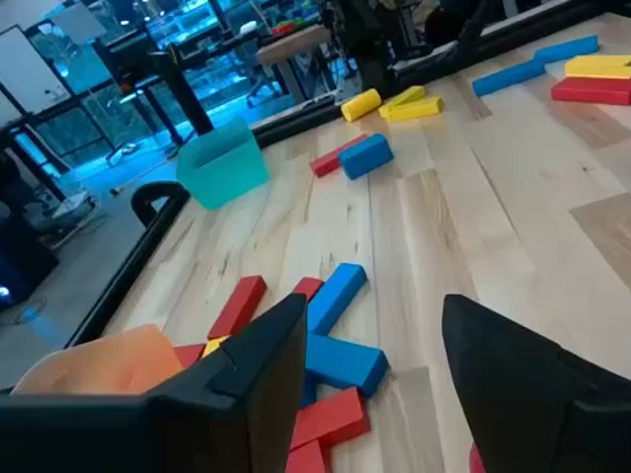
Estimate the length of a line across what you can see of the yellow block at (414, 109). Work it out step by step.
Physical size ≈ 8.1 cm
Endpoints: (389, 115), (442, 103)
Apparent size = sqrt((442 - 389)^2 + (115 - 103)^2) = 54 px
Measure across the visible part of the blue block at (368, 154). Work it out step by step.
Physical size ≈ 6.2 cm
Endpoints: (343, 167), (388, 144)
Apparent size = sqrt((388 - 343)^2 + (167 - 144)^2) = 51 px
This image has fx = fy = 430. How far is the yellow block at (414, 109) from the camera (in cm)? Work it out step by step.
Depth = focal length * physical size / apparent size = 430 * 8.1 / 54 = 64.5 cm
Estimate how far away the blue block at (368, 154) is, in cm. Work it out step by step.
Depth = focal length * physical size / apparent size = 430 * 6.2 / 51 = 52.3 cm
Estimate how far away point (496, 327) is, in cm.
8.3
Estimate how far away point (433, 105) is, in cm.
59.6
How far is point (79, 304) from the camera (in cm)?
279.3
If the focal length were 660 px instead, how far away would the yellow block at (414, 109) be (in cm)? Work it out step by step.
Depth = focal length * physical size / apparent size = 660 * 8.1 / 54 = 99.0 cm
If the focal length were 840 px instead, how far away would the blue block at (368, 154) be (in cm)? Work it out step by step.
Depth = focal length * physical size / apparent size = 840 * 6.2 / 51 = 102.1 cm
